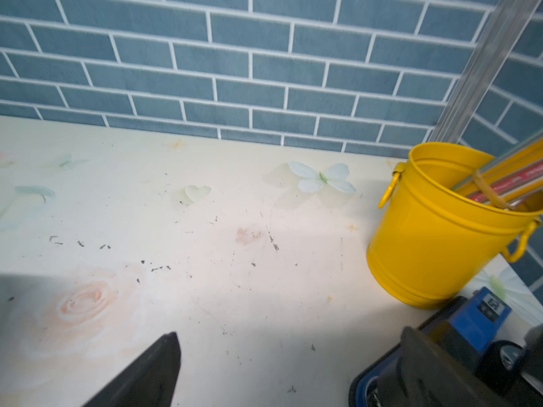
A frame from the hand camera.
[INFO] measured depth of the yellow cup near [431, 247]: 7.2 in
[INFO] the pencils near [536, 169] observed depth: 6.0 in
[INFO] depth of the surface at [189, 50]: 15.1 in
[INFO] front-most of the surface at [69, 206], the surface at [297, 163]: the surface at [69, 206]
[INFO] Euclidean distance the pencils near [536, 169] to the yellow cup near [431, 247]: 3.3 in
[INFO] the surface at [68, 352] depth from viewpoint: 6.8 in
